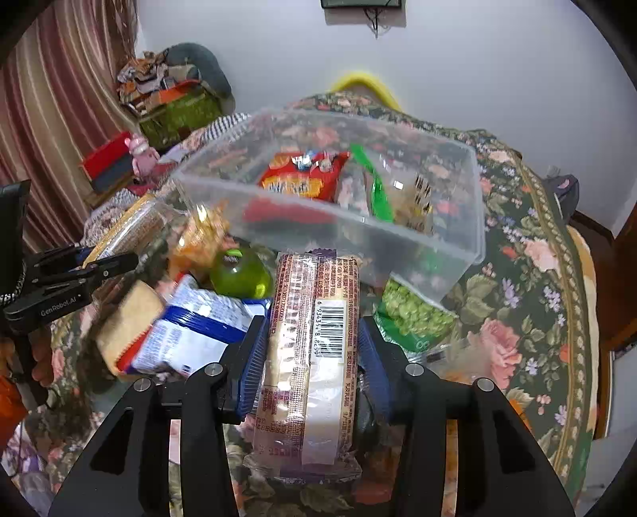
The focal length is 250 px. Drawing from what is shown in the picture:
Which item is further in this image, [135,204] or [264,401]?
[135,204]

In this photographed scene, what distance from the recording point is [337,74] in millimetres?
1045

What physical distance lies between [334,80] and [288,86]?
0.960 ft

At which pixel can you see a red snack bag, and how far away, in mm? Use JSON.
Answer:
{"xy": [302, 178], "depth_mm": 237}

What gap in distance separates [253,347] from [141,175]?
1.096m

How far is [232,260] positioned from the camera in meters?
0.173

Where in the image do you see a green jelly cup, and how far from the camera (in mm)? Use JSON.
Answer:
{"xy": [239, 274], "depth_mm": 170}

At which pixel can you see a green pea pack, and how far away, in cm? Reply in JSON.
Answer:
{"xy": [413, 310], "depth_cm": 15.0}

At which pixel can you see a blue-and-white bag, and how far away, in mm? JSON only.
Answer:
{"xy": [199, 325], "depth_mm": 126}

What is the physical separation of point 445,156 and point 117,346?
343 millimetres

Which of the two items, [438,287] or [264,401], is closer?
[264,401]

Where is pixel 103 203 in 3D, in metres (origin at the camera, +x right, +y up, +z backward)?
(-0.849, 0.251, -0.717)

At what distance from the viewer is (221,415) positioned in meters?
0.061

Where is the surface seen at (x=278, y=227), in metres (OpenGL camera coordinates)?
(-0.025, 0.028, -0.186)

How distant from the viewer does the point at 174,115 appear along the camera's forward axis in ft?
3.627

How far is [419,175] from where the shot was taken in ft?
0.535

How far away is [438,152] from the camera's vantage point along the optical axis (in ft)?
0.694

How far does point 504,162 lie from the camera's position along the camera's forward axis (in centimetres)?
32.3

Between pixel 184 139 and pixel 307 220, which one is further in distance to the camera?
pixel 184 139

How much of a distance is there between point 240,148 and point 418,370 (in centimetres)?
27.0

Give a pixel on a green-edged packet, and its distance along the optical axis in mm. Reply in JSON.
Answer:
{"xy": [374, 187], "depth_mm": 151}

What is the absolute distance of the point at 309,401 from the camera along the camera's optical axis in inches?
3.52

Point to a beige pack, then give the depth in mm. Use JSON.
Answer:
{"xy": [131, 314], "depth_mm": 154}
